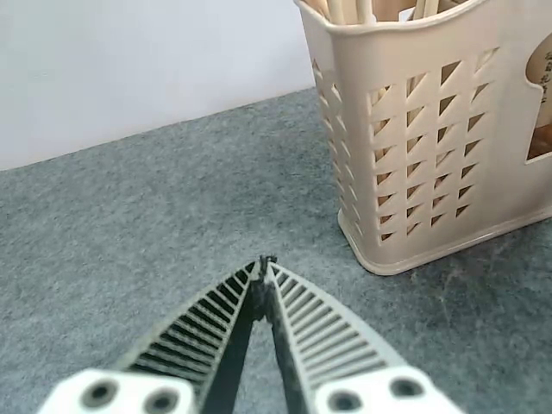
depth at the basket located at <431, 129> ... 0.18 m.
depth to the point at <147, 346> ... 0.09 m.
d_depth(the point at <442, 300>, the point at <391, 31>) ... 0.08 m.
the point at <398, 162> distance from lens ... 0.19 m.
